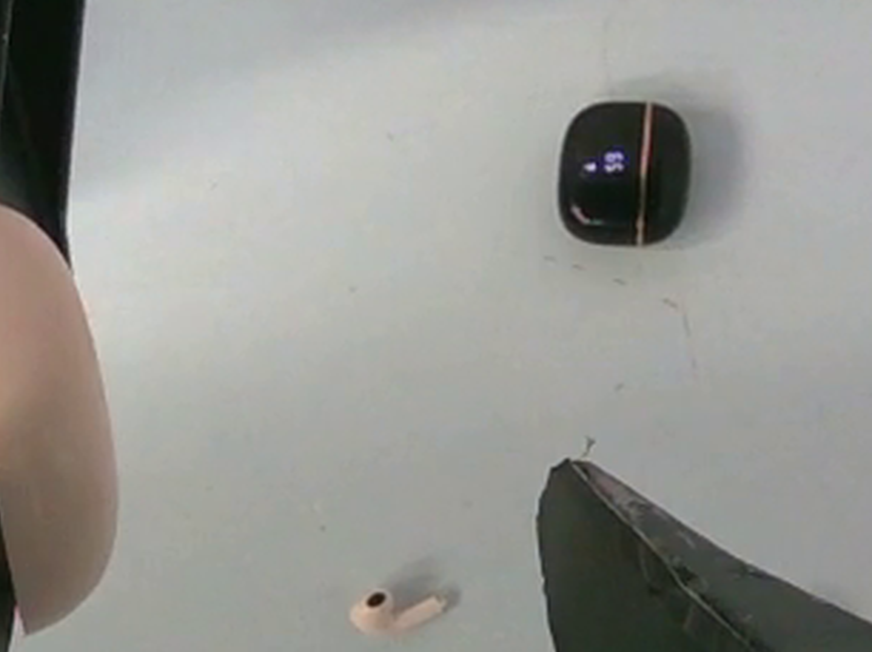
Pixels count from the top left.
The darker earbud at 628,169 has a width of 45 millimeters.
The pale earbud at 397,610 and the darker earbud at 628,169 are 172 millimeters apart.
